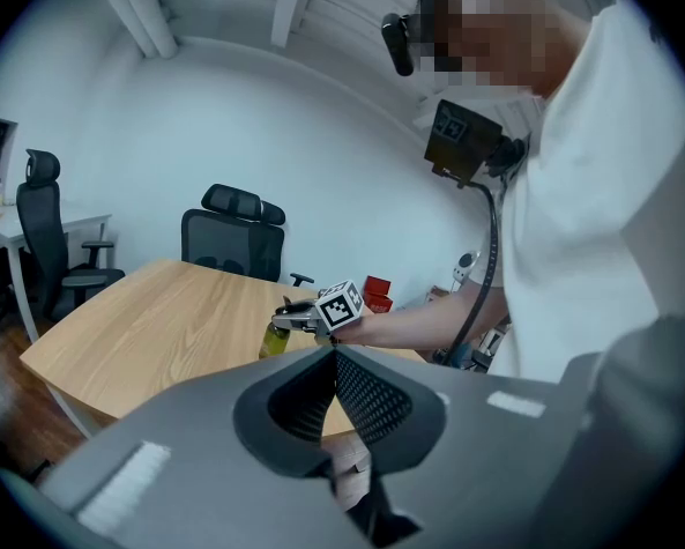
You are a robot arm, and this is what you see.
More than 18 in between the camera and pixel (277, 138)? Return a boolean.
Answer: True
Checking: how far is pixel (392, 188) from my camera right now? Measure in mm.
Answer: Roughly 1428 mm
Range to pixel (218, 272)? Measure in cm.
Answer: Roughly 73.2 cm
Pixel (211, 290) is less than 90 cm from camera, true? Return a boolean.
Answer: True
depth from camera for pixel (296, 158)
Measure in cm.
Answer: Roughly 111.9 cm
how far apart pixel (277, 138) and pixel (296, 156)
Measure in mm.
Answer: Roughly 201 mm
